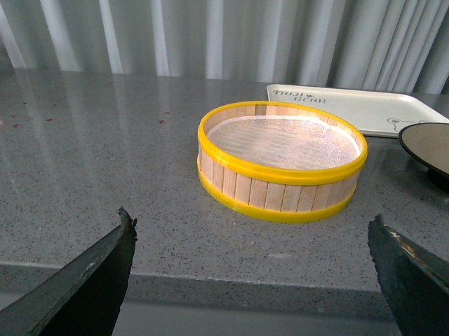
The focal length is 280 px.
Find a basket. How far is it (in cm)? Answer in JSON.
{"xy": [247, 171], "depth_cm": 29.0}
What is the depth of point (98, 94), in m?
0.67
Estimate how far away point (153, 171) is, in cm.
38.7
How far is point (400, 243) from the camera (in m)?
0.09
